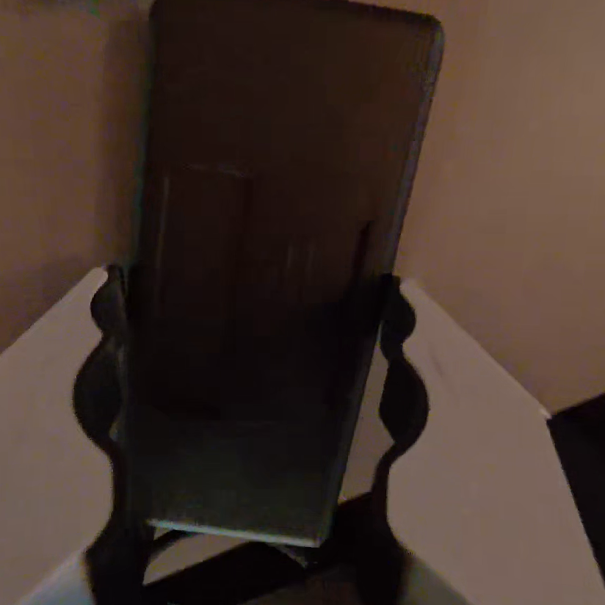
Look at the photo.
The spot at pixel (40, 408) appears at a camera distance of 8.8 cm.
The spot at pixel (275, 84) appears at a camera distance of 12.4 cm.
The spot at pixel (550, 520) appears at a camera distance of 7.6 cm.
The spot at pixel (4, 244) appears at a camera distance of 15.4 cm.
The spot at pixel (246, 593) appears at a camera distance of 18.5 cm.
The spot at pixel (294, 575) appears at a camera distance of 18.4 cm.
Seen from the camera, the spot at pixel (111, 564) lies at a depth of 6.8 cm.
